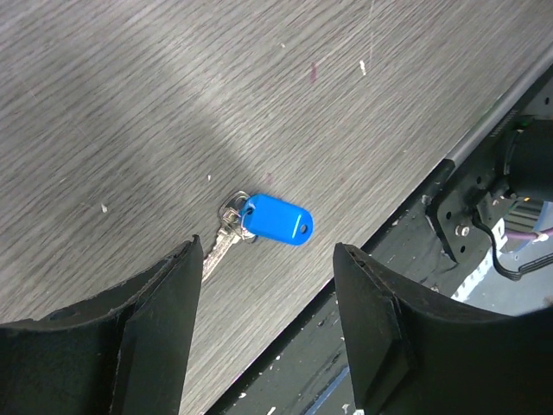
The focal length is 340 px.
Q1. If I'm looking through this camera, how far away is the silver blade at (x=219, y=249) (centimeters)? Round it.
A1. 18

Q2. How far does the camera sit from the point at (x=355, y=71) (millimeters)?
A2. 195

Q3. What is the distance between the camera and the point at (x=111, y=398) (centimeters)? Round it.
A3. 7

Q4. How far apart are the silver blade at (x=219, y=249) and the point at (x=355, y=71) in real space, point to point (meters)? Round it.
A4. 0.13

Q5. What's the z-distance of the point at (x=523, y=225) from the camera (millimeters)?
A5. 328

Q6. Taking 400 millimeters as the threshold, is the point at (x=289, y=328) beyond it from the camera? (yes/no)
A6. no

